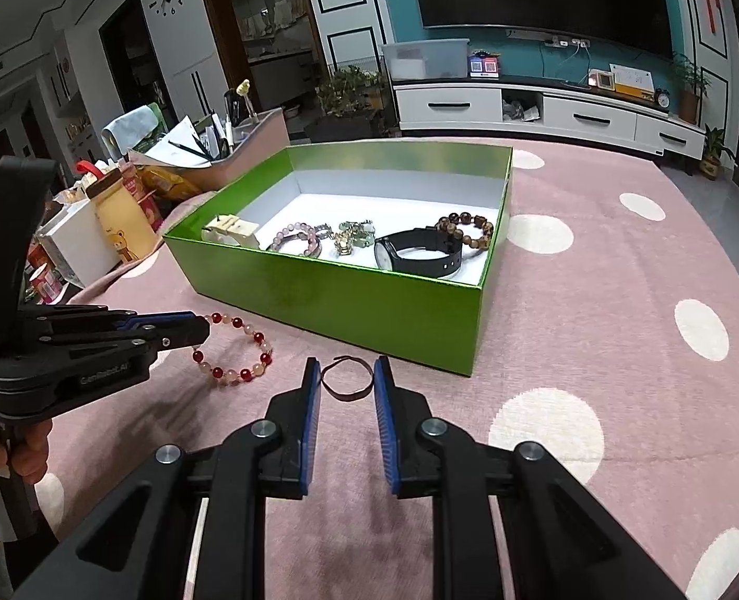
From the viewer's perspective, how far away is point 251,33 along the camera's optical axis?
9.203 feet

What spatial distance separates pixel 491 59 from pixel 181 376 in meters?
1.950

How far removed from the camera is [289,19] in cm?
272.1

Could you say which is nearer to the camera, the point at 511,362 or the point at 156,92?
the point at 511,362

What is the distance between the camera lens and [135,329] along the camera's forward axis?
144 millimetres

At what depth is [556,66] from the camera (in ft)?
4.292

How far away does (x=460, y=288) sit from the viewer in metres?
0.141

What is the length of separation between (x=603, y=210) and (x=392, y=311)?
0.302 metres

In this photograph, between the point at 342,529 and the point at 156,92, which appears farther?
the point at 156,92

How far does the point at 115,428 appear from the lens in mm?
186

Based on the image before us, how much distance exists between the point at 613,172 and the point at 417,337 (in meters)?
0.432

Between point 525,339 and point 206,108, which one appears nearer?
point 525,339

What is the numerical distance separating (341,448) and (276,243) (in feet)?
0.732

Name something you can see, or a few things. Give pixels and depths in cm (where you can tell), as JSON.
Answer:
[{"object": "thin dark ring", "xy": [348, 377]}, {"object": "white carton", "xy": [75, 249], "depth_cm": 32.7}]

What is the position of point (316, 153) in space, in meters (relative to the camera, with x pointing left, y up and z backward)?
(0.063, 0.177, -0.357)

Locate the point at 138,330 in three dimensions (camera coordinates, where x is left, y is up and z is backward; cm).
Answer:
(12.2, -1.8, -13.8)

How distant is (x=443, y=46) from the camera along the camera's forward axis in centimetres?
126.7

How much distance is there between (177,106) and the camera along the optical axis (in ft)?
7.466
